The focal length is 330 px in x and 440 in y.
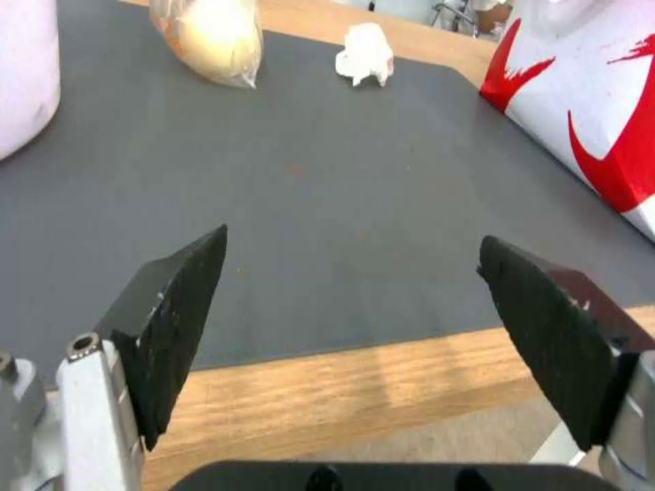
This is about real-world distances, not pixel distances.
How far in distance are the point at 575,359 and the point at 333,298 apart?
0.366 feet

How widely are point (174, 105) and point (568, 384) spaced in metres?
0.286

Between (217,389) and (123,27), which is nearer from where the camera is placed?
(217,389)

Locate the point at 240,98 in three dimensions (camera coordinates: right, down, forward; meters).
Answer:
(-0.077, -0.103, 0.302)

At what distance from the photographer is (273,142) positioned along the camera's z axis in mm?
268

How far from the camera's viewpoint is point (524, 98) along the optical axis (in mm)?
406

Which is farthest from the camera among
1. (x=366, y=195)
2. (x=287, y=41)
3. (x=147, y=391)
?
(x=287, y=41)

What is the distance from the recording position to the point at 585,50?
323mm

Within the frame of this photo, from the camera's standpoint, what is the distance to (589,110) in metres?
0.330

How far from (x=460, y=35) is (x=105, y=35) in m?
0.733

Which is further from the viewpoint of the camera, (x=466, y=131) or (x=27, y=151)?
(x=466, y=131)

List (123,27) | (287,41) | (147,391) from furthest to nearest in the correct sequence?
(287,41) → (123,27) → (147,391)

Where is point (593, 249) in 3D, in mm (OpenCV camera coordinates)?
(224, 1, 273)

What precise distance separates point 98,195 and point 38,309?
6.7 cm

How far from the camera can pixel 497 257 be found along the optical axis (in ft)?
0.390

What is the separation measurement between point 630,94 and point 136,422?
1.339 feet

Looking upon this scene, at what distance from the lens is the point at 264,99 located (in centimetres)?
31.1

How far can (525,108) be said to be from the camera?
408 millimetres

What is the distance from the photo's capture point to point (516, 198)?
0.966 feet

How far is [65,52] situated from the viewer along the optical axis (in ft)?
0.947

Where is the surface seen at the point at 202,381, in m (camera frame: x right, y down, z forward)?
(-0.050, 0.041, 0.136)
